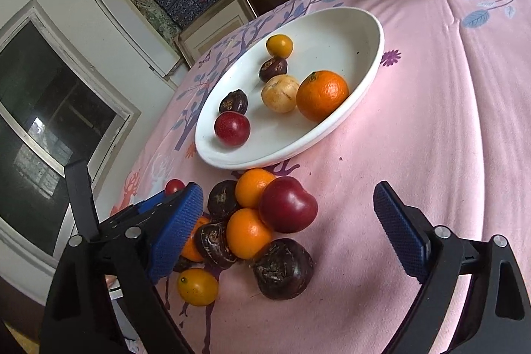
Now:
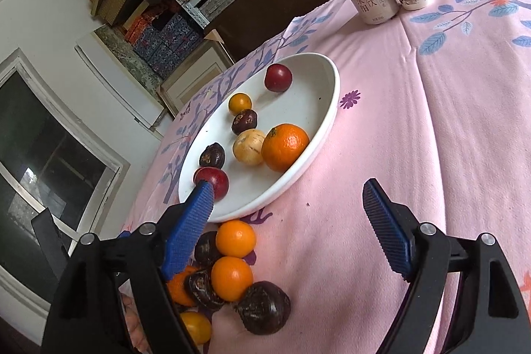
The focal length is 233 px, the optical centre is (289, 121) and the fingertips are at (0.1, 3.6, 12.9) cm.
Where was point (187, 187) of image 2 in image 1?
[205, 133]
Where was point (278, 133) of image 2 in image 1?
[318, 78]
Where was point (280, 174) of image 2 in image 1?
[313, 125]
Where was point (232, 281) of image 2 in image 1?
[249, 237]
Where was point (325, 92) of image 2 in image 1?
[365, 46]
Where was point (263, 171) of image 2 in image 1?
[292, 120]
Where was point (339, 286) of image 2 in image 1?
[369, 250]
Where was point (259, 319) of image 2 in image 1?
[279, 282]
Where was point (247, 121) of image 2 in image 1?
[277, 68]
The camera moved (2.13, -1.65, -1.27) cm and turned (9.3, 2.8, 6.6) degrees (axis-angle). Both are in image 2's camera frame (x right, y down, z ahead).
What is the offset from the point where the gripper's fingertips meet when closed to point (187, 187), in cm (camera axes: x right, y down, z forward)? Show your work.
In image 1: (205, 133)
Lens distortion: too large to triangulate
Estimated depth ≈ 28.6 cm
Right of the camera ≈ -13.9 cm
Down from the camera ≈ 9.0 cm
From the fingertips = (right, down, depth) − fingertips = (-13.9, 9.0, 28.6) − (0.1, 3.6, 12.9) = (-14.0, 5.4, 15.7) cm
Between the fingers? no
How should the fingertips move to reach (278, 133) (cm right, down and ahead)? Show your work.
In image 1: (318, 78)
Lens distortion: small
Corrected for the turn = (318, 78) rotated by (-9.3, -2.8, -6.6) degrees = (303, 114)
Disparity in x = 303 − 278 = 25 px
Pixels from centre = 303 − 289 = 14 px
Depth = (focal length × move right − pixels from centre × move ahead) / disparity = (233 × 2.13 − 14 × (-1.27)) / 25 = (496.29 − (-17.78)) / 25 = 514.07 / 25 = 20.6 cm
Right of the camera = (x − centre x) × depth / focal length = (278 − 289) × 20.6 / 233 = -1.0 cm
Down from the camera = (y − centre y) × depth / focal length = (133 − 121) × 20.6 / 233 = 1.1 cm
From the fingertips = (right, down, depth) − fingertips = (-1.0, 1.1, 20.6) − (0.1, 3.6, 12.9) = (-1.1, -2.5, 7.7) cm
Between the fingers? no
